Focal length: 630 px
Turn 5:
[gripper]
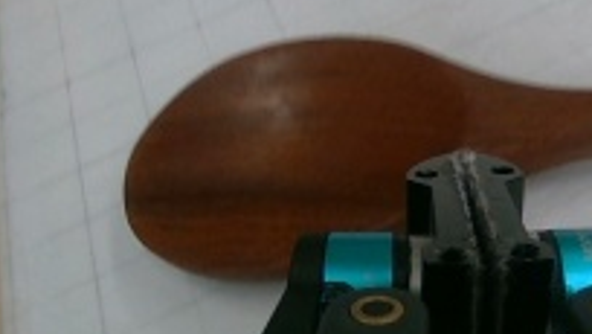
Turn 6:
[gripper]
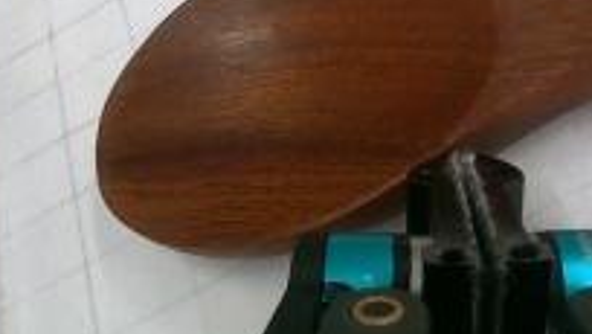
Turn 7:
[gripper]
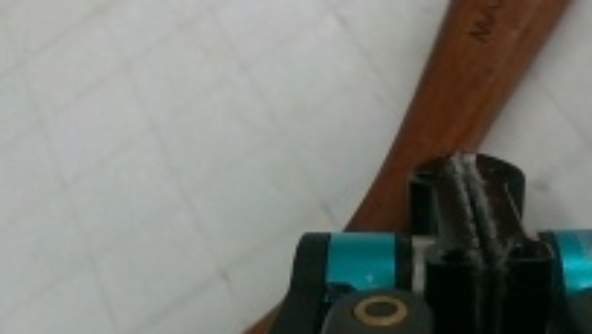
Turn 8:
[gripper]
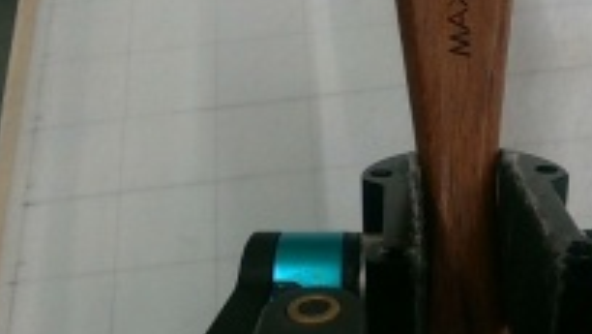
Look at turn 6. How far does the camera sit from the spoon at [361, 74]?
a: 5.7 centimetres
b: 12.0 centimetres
b: 12.0 centimetres
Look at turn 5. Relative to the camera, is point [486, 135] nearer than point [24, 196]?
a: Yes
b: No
a: Yes
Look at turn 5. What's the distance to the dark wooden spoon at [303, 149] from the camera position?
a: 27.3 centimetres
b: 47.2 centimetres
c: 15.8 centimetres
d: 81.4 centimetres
c: 15.8 centimetres
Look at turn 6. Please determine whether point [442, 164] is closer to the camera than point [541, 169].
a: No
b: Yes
b: Yes
